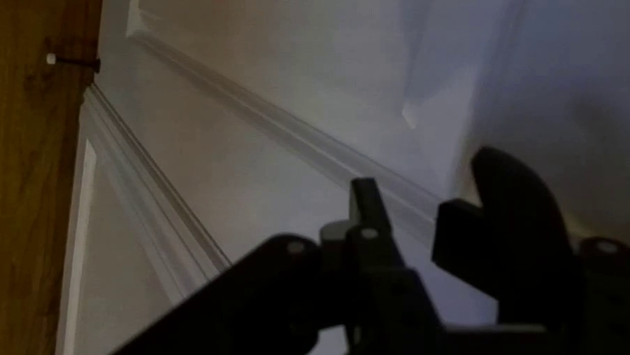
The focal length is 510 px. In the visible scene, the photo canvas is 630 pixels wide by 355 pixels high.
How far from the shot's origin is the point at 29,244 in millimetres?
957

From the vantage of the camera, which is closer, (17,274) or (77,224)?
(77,224)

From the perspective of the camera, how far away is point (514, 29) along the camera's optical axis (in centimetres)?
19.1

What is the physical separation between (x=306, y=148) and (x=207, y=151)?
156 millimetres

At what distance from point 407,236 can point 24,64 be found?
2.753 ft

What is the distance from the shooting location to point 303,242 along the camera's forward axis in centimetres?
12.2

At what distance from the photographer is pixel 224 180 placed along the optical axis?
1.336ft

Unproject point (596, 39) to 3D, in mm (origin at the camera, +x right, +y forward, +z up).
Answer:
(91, 165, 45)

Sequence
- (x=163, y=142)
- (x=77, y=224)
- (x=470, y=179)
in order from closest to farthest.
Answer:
(x=470, y=179) → (x=163, y=142) → (x=77, y=224)

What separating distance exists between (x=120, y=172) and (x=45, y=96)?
1.159ft

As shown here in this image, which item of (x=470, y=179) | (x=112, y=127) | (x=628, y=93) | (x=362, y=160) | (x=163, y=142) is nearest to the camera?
(x=628, y=93)

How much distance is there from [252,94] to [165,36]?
0.778 feet

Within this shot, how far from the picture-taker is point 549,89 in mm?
179

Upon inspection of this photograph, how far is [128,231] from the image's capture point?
63.3 cm

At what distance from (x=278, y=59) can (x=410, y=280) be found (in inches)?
10.57

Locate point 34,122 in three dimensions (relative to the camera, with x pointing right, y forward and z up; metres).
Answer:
(-0.486, 0.890, 0.095)

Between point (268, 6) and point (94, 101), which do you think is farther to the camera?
point (94, 101)

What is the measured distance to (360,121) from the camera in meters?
0.268

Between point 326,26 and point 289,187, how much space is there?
100 mm

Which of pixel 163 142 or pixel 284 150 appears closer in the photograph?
pixel 284 150

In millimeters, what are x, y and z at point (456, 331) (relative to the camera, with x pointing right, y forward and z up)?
(26, 95, -28)

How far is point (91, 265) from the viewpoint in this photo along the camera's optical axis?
2.691 ft

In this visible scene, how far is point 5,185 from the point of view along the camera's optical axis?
902mm
